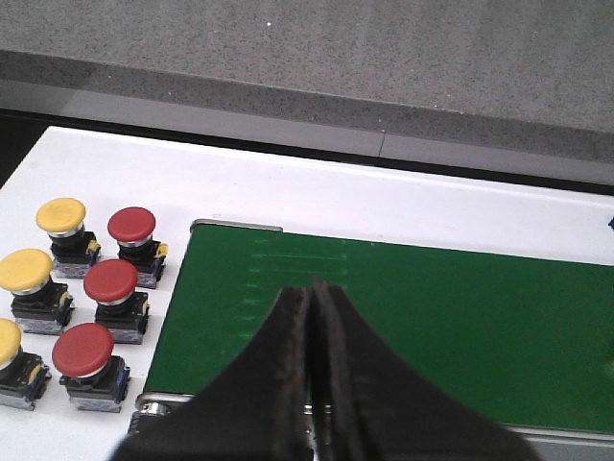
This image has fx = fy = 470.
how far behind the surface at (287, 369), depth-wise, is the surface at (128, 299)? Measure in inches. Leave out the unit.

11.5

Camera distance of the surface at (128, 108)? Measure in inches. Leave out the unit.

22.5

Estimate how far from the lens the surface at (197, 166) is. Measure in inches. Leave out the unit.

22.2

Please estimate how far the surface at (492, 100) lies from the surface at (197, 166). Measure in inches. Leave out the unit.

14.0

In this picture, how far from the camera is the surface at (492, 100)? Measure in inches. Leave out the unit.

21.7

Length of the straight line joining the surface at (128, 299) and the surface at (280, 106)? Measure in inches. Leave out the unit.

11.1

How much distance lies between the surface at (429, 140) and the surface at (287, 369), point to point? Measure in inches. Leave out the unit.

20.8

